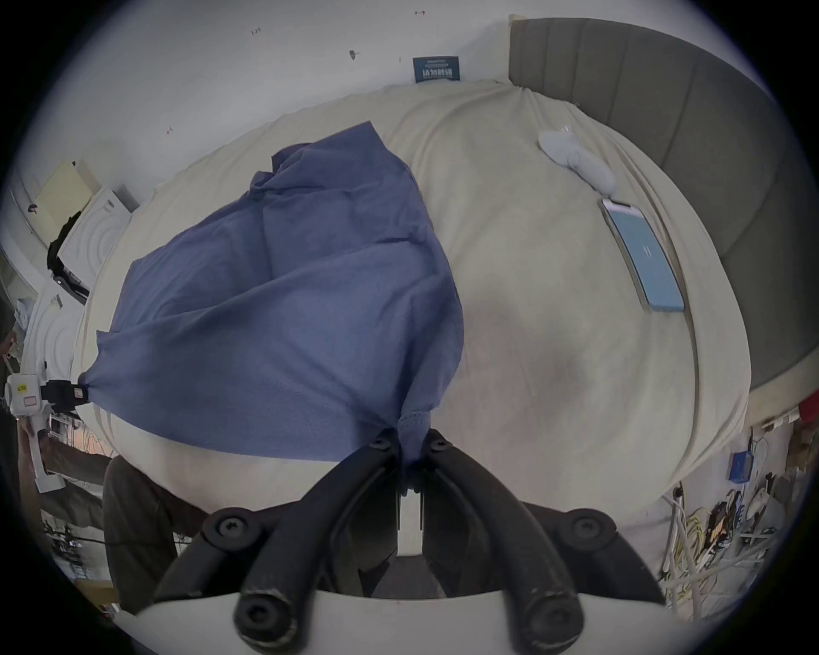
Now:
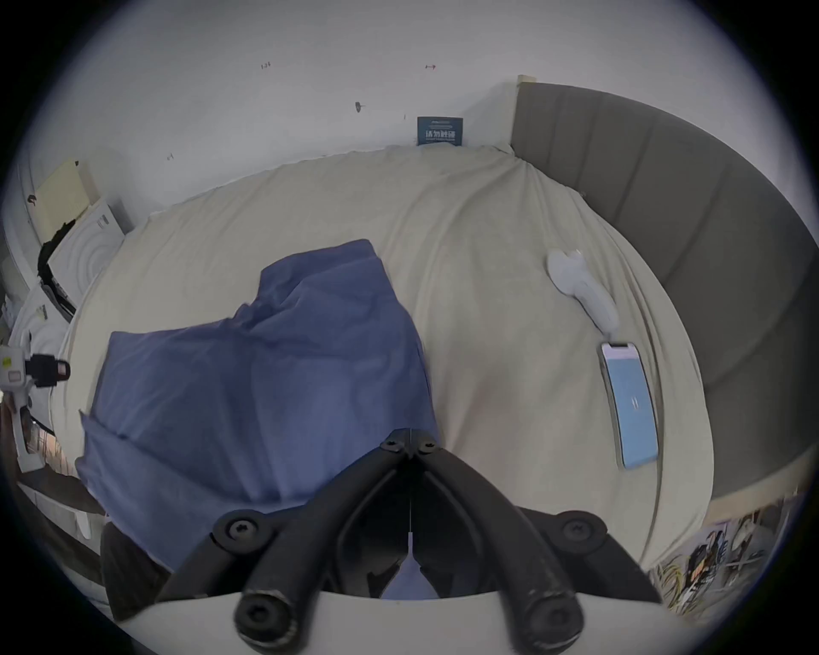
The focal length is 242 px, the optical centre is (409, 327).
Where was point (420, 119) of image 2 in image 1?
[415, 60]
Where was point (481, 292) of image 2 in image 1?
[475, 157]
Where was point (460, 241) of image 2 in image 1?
[453, 130]
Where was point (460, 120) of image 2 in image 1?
[455, 59]
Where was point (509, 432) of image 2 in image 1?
[513, 251]
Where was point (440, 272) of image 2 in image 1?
[435, 147]
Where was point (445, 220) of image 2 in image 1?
[440, 119]
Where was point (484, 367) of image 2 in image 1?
[481, 202]
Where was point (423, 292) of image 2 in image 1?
[419, 160]
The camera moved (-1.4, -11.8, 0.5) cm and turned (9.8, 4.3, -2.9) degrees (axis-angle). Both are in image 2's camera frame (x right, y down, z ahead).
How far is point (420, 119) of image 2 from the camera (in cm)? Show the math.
Match in image 1: (415, 60)
Lens distortion: too large to triangulate
Depth by eye ≈ 70.4 cm
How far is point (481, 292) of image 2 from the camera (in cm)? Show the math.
Match in image 1: (475, 157)
Lens distortion: too large to triangulate
Depth by eye ≈ 27.5 cm
